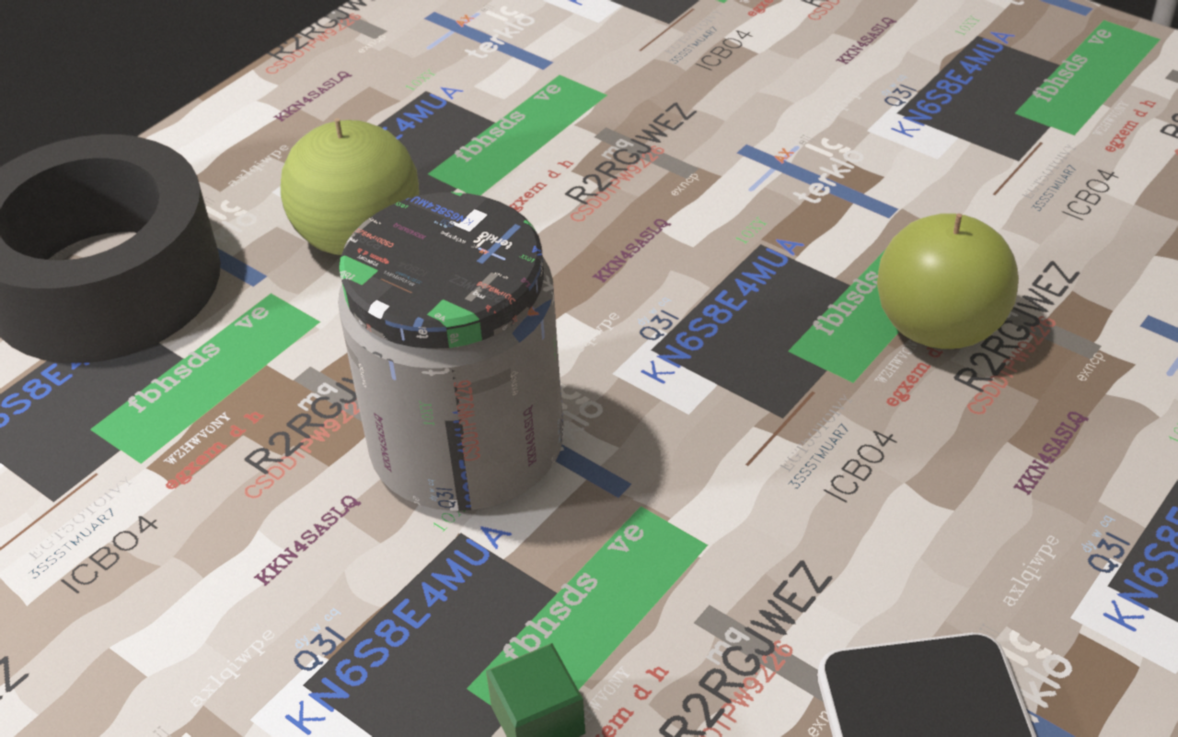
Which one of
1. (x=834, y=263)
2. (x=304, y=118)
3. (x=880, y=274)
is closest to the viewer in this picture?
(x=880, y=274)

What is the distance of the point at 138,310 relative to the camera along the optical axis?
70.2 cm

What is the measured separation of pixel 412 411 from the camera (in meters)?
0.59

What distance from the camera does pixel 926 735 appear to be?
1.806 ft

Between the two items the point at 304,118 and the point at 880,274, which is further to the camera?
the point at 304,118

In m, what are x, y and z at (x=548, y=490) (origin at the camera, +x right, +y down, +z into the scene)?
(-0.018, 0.052, 0.649)

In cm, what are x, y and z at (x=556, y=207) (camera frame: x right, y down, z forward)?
(-1.7, -8.3, 78.1)

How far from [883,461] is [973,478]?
3.8 centimetres

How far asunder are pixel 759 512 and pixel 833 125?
0.27 metres

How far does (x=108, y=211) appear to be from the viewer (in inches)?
30.29

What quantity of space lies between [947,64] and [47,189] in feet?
1.61

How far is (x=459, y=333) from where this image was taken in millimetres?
567

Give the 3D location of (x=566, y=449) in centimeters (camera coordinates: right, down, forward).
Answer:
(-1.0, 3.5, 66.5)

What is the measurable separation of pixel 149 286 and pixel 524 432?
20.5 centimetres

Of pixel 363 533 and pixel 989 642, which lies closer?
pixel 989 642

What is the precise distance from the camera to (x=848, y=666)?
0.57 metres

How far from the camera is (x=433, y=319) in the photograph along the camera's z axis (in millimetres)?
563

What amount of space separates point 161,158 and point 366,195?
0.360ft

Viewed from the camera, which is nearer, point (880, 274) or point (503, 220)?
point (503, 220)

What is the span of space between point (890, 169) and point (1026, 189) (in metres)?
0.07

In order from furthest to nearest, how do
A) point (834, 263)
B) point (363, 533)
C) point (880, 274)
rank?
point (834, 263), point (880, 274), point (363, 533)

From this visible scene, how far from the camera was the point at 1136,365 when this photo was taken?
0.69m

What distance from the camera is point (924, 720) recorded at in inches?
21.84
